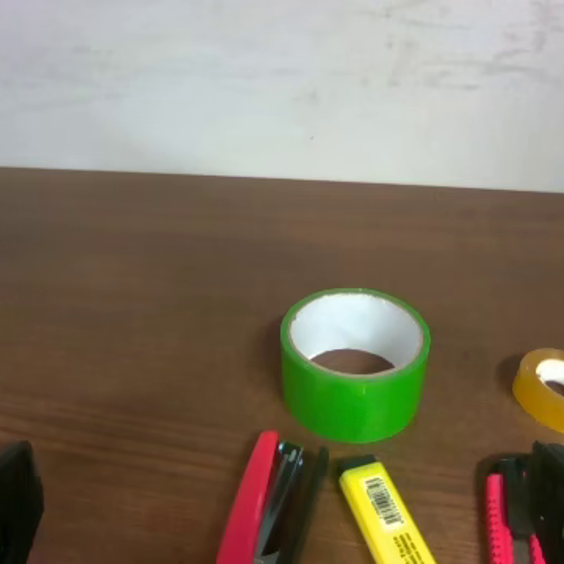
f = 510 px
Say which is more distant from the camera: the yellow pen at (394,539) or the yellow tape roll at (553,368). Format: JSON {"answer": "yellow tape roll"}
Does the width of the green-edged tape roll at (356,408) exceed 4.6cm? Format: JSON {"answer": true}
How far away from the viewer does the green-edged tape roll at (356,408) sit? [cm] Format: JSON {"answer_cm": 27.9}
